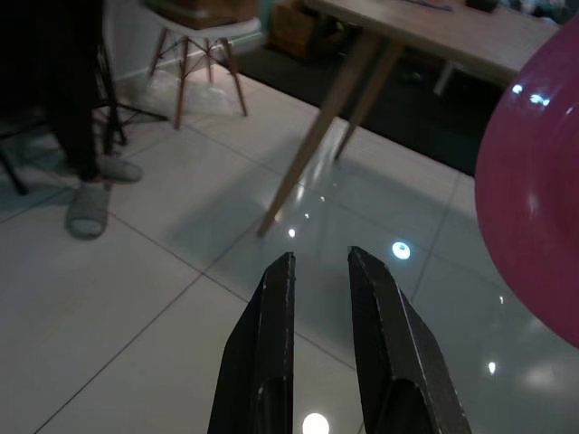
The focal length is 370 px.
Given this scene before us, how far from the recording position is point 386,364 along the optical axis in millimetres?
69

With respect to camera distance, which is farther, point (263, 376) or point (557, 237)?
point (557, 237)

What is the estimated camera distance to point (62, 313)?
34.15 inches

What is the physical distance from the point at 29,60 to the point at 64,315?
1.955ft

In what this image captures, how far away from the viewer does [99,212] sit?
1050 millimetres

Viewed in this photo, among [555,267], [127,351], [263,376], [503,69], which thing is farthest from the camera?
[127,351]

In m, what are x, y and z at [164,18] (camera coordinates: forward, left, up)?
(1.199, 0.420, 0.641)

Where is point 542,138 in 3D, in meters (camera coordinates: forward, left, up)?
(0.220, -0.147, 0.046)

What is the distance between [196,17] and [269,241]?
730 millimetres

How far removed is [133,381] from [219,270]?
0.339 m

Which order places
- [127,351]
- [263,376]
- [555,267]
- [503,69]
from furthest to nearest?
[127,351] → [503,69] → [555,267] → [263,376]

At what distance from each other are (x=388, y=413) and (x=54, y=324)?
38.85 inches

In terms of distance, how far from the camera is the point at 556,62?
215mm

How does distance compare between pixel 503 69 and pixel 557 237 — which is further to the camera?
pixel 503 69

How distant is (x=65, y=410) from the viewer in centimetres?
74.7

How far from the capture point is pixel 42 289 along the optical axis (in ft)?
2.929

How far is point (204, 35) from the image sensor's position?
119.9 centimetres

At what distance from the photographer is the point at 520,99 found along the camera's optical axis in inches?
8.93

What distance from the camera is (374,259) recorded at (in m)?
0.094

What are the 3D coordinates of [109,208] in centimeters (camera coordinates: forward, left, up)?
(111.9, 55.5, 2.3)

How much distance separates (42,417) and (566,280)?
91.5 centimetres

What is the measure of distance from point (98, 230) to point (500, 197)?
1058mm

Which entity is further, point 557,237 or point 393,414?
point 557,237
